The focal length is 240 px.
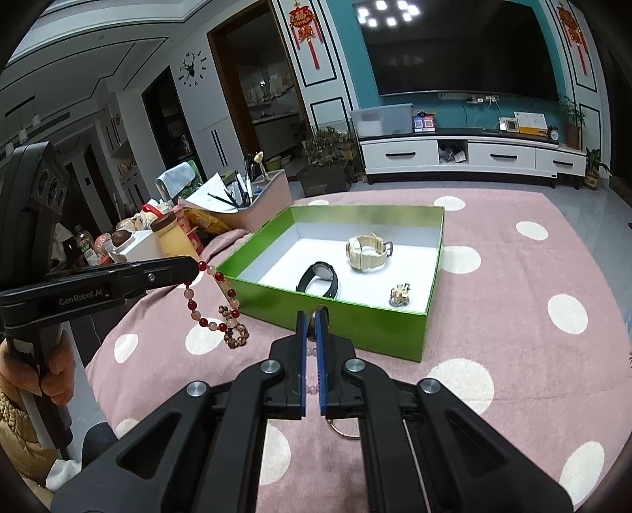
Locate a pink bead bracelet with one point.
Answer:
[310, 388]

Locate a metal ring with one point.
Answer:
(348, 430)

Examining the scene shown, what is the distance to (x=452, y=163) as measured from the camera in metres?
1.521

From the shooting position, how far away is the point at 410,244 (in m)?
0.364

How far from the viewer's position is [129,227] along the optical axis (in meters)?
0.620

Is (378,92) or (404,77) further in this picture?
(378,92)

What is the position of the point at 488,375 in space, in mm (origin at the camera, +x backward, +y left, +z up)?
(-166, -168, -115)

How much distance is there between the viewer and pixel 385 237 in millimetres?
381

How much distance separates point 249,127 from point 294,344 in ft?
9.830

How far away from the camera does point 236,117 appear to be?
2328 mm

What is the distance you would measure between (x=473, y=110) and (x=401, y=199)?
1782 mm

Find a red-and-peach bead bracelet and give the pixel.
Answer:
(213,299)

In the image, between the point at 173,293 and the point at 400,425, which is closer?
the point at 400,425

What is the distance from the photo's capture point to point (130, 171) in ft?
9.832

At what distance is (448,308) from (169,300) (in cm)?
47.9

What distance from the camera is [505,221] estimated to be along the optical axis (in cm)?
34.8

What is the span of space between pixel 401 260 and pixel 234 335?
262 mm

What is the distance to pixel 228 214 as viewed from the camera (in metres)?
0.561

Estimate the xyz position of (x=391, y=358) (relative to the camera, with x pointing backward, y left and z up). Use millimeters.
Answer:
(-224, -80, -104)

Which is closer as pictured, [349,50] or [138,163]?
[349,50]
